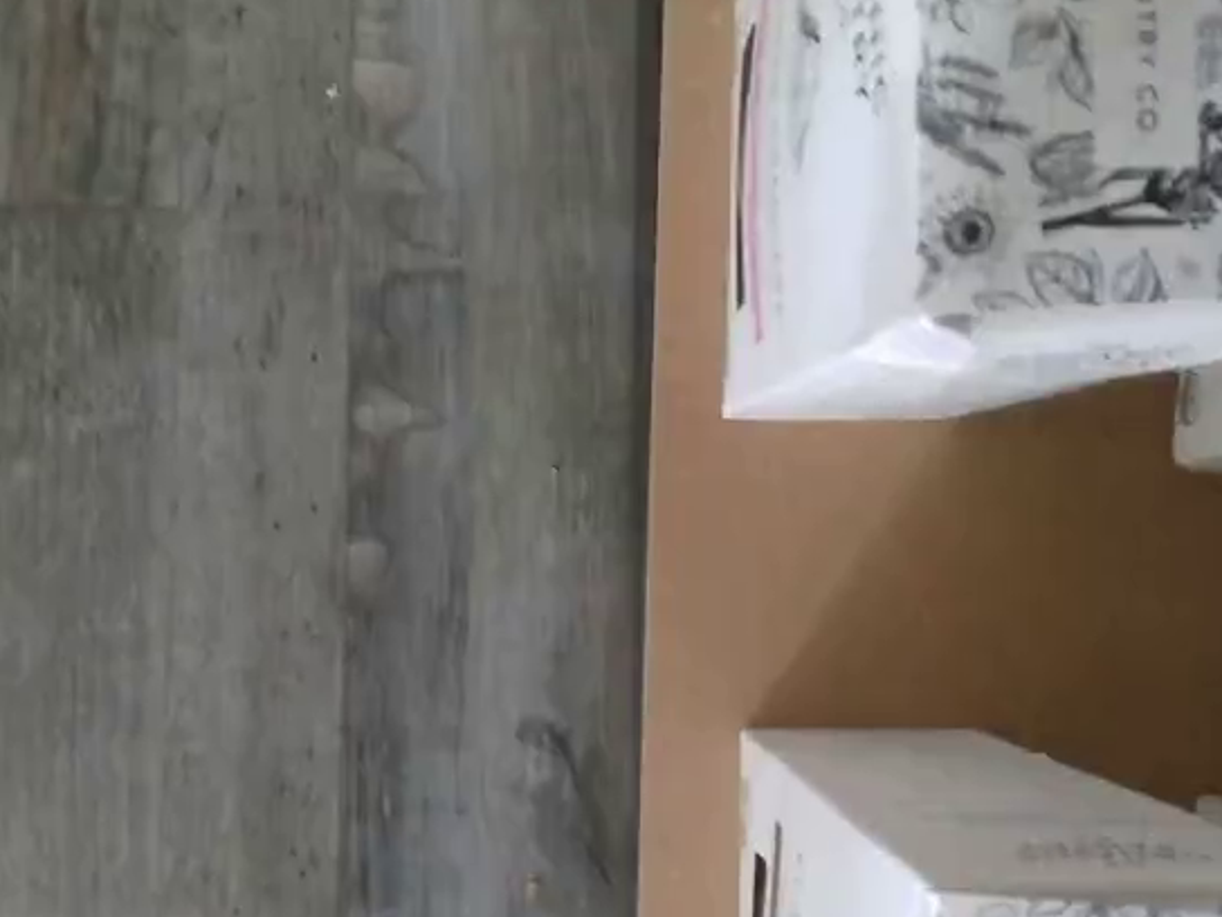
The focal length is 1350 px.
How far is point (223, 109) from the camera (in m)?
0.44
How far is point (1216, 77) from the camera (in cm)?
19.3
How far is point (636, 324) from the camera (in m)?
0.45
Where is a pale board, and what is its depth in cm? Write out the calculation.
Location: (888, 558)
Opposite edges: (651, 444), (1168, 450)
Size in the image = √((1168 − 651)² + (450 − 444)²) = 517 px
Real size ≈ 14.2 cm
Distance = focal length × real size ÷ size in the image = 1350 × 14.2 ÷ 517 = 37.1 cm
